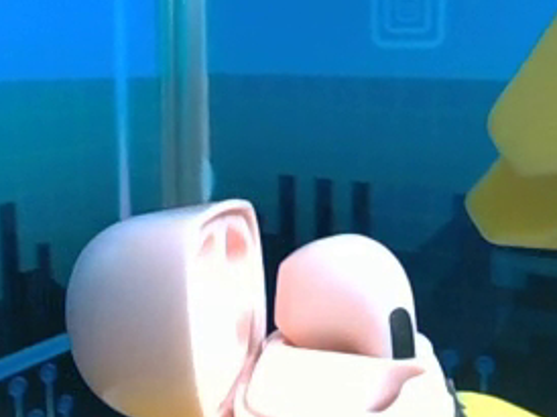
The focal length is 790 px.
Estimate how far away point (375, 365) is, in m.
0.081
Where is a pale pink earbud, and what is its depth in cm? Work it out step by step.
Location: (344, 300)
Edges: (276, 287), (412, 300)
Span in pixels = √((412 − 276)² + (300 − 287)²) = 137 px
True span ≈ 1.6 cm
Distance = focal length × true span ÷ span in pixels = 790 × 1.6 ÷ 137 = 9.2 cm
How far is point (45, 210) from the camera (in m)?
0.736
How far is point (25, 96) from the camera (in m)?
0.707
